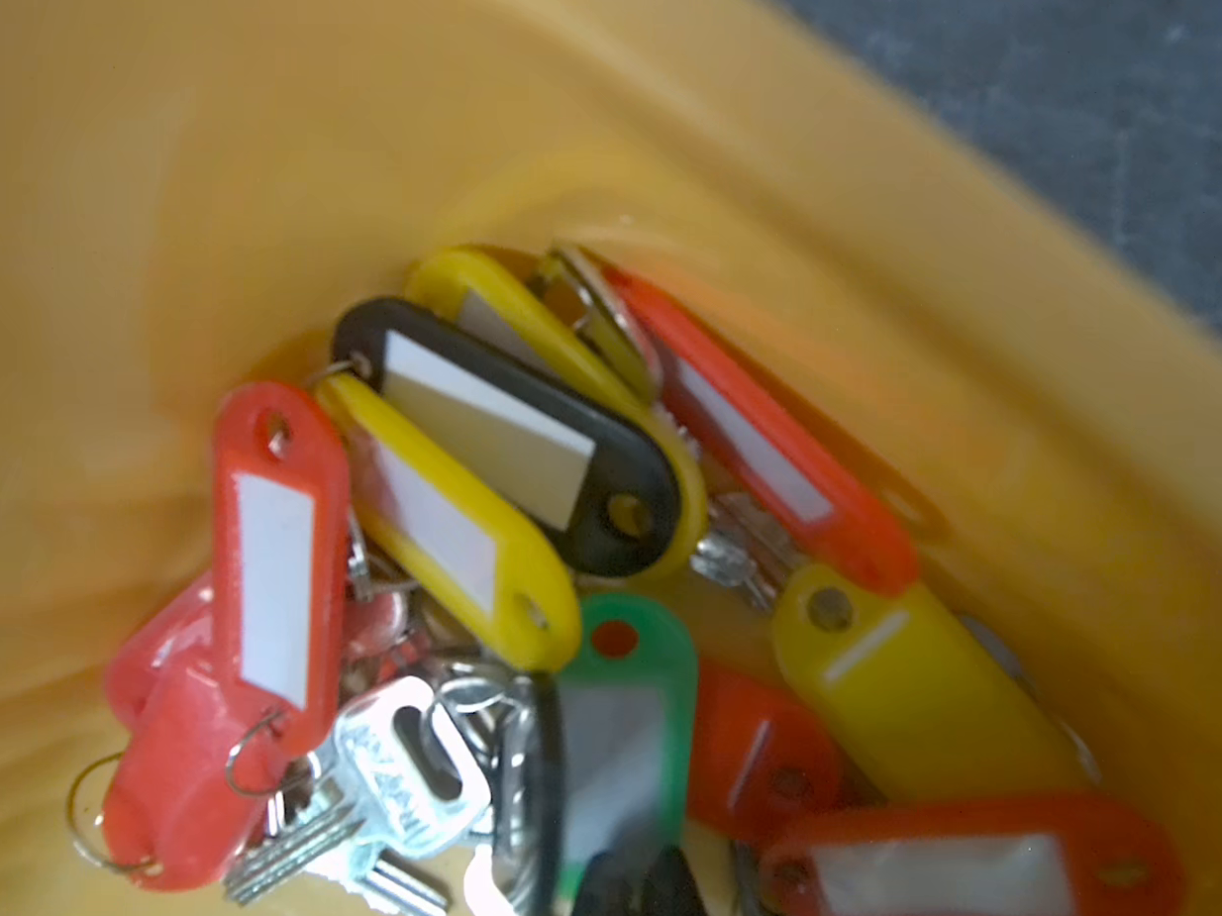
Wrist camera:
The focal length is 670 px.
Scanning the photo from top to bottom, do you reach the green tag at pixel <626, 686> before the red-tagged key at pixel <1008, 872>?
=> yes
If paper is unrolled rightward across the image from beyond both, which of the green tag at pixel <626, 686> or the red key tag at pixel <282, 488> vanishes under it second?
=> the green tag
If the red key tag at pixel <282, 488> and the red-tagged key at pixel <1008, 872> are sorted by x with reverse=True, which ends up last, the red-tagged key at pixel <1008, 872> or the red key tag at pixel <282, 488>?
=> the red key tag
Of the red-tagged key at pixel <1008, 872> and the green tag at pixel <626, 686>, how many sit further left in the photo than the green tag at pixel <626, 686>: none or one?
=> none
